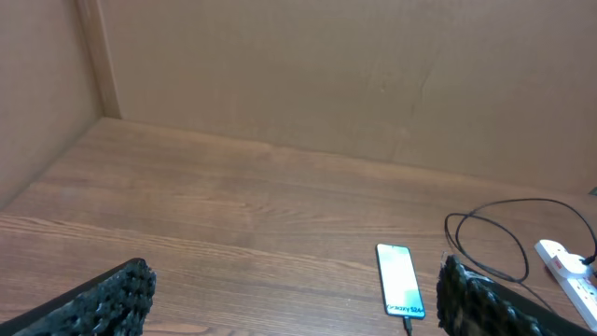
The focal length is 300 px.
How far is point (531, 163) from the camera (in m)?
0.920
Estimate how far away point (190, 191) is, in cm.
72.0
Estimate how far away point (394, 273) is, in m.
0.630
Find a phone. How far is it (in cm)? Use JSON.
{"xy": [403, 300], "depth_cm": 58.7}
